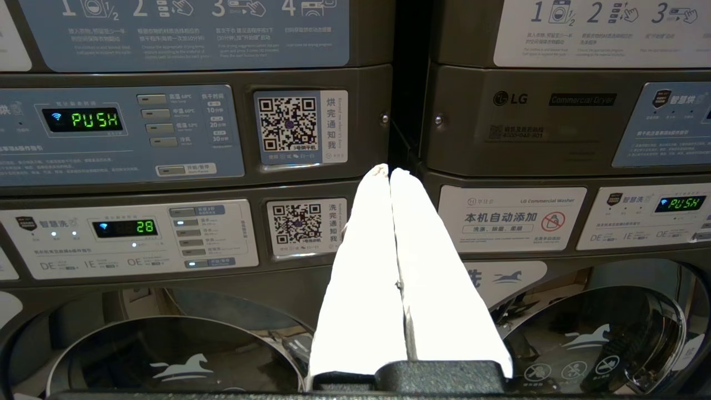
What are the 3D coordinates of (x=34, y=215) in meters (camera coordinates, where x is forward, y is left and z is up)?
(0.435, 0.386, -0.015)

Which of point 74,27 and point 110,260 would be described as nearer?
point 74,27

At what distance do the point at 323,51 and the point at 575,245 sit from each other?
0.438 metres

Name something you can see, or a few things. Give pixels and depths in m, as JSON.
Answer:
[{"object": "control panels", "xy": [116, 135], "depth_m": 0.384}]

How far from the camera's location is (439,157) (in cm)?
45.9

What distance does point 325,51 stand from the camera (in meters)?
0.372

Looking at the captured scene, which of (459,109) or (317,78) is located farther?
(459,109)

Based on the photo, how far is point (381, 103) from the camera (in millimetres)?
421

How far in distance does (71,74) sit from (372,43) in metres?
0.297

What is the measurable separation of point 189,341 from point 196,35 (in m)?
0.465

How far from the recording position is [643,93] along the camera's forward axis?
0.410 m

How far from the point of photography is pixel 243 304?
0.545 meters

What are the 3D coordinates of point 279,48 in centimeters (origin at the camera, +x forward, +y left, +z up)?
(36.2, 7.6, 15.4)

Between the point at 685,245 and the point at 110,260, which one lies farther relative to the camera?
the point at 685,245

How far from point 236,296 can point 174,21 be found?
355 mm

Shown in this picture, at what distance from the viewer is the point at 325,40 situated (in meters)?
0.366

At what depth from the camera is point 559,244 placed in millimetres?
521

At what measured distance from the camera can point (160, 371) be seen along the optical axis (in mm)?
609
